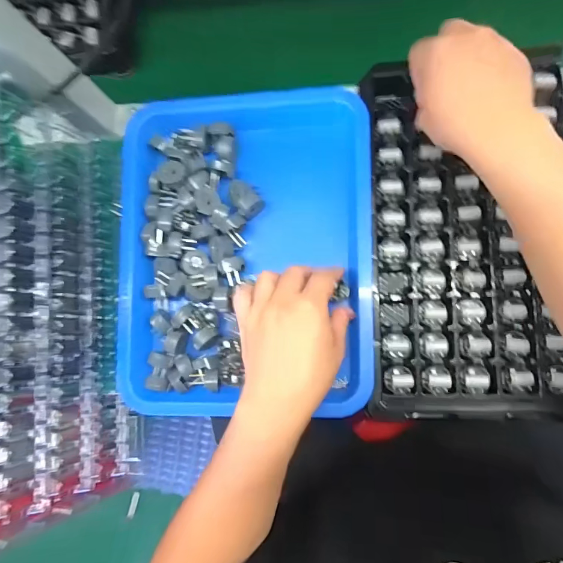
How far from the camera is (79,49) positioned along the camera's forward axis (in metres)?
0.515

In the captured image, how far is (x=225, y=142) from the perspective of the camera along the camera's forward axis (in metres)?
0.432

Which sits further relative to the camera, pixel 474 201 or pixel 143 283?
pixel 143 283

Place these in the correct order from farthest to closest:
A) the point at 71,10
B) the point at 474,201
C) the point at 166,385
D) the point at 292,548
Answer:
1. the point at 71,10
2. the point at 166,385
3. the point at 474,201
4. the point at 292,548

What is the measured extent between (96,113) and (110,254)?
0.155 m

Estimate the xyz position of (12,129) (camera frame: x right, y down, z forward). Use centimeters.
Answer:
(-22.4, -12.6, 36.3)

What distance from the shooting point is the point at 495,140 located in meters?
0.296

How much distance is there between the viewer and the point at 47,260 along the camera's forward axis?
366 millimetres

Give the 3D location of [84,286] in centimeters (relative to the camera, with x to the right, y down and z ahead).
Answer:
(-19.1, 0.6, 40.5)

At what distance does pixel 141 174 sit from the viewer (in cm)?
44.9

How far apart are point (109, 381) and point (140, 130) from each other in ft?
0.878

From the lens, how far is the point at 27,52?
380mm

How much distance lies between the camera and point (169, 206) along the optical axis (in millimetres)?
434

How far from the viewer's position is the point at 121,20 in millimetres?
521

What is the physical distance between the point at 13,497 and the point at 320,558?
0.250 meters

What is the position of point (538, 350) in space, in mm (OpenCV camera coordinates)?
(242, 65, 333)

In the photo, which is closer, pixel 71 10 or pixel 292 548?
pixel 292 548

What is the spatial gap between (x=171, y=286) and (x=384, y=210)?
0.236m

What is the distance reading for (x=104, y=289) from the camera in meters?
0.428

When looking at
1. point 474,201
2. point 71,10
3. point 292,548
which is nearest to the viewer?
point 292,548

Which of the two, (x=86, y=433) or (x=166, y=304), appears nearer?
(x=86, y=433)

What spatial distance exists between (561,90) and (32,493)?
0.598 m

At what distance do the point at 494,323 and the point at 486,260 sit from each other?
0.062m
